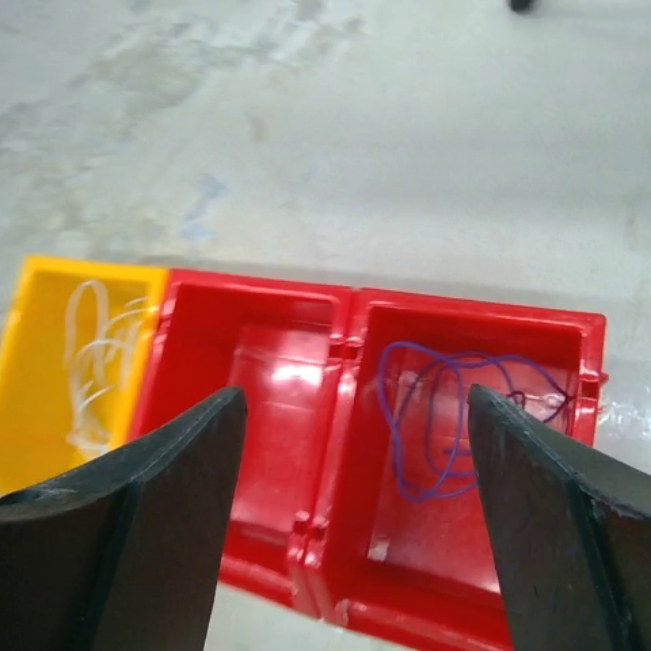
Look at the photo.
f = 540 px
From the red plastic bin seen at (x=400, y=570), the jaws are off to the left as seen in the photo.
Since the red plastic bin seen at (x=400, y=570) won't move, the yellow plastic bin seen at (x=60, y=399) must go to the right in the image to meet it.
Vertical direction in the photo, the red plastic bin seen at (x=400, y=570) to the yellow plastic bin seen at (x=60, y=399): up.
